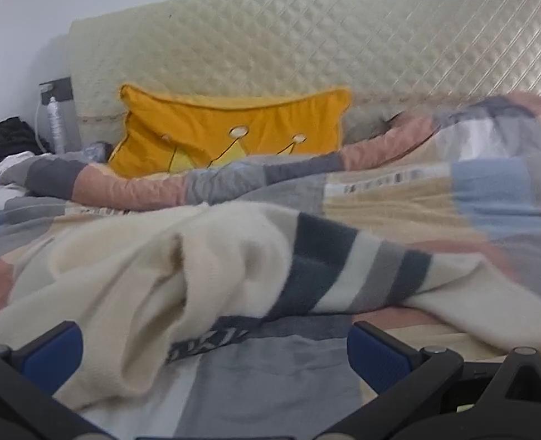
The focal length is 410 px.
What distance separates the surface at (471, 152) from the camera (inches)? 31.2 in
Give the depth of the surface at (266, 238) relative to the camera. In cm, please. 47.7 cm
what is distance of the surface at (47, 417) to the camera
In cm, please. 5.6 cm
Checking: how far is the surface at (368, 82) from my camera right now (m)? 1.110 m
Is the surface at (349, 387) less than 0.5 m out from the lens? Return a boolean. true
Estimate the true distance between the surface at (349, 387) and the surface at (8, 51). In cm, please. 164.1 cm
